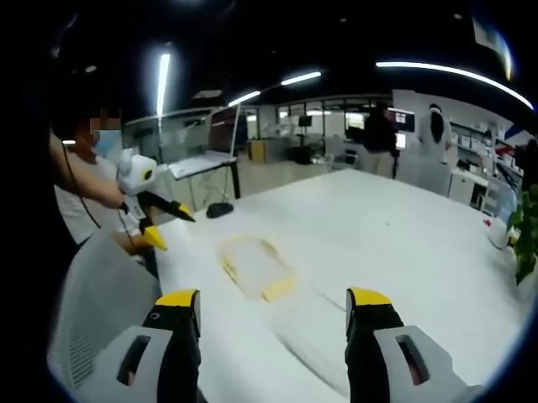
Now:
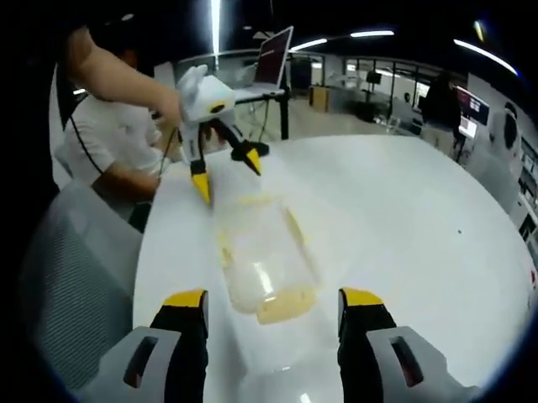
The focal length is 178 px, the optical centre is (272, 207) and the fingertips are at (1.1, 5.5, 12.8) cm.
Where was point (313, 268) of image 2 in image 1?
[293, 273]
